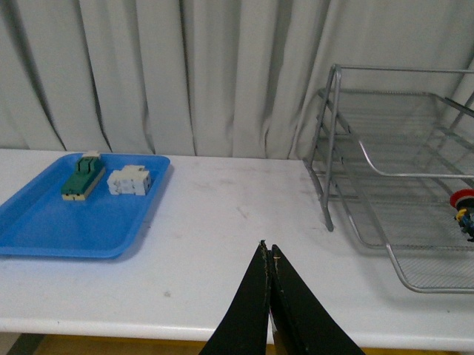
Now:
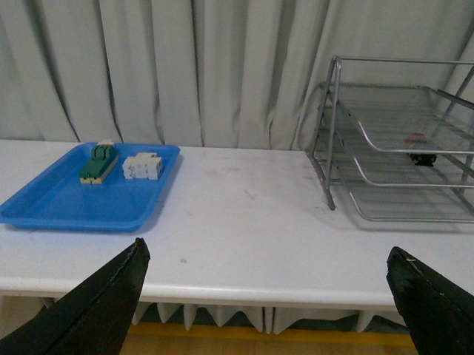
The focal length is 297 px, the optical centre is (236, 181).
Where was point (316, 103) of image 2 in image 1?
[315, 110]
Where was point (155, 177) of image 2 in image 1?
[142, 193]
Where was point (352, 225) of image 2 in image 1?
[351, 249]
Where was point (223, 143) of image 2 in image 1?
[216, 151]
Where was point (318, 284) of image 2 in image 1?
hidden
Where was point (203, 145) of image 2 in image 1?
[195, 154]
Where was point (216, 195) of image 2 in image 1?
[206, 213]
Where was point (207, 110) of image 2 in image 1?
[199, 118]
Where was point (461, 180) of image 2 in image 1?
hidden
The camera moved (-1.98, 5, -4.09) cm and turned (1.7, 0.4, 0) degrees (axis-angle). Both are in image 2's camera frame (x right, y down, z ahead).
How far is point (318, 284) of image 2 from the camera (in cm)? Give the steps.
Same point in image 1: hidden, so can't triangulate
Depth ≈ 41.9 cm
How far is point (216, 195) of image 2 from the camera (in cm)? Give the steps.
Same point in image 1: (206, 213)
Lens distortion: small
Without the rotation = (206, 213) rotated by (-1.7, -0.4, 0) degrees = (204, 222)
Parallax in y = 222 − 195 = 27 px
Pixels from centre = 222 − 181 = 41 px
Depth = (focal length × move down − pixels from centre × move ahead) ÷ parallax = (297 × 5 − 41 × (-4.09)) ÷ 27 = (1485 − (-167.69)) ÷ 27 = 1652.69 ÷ 27 = 61.2 cm
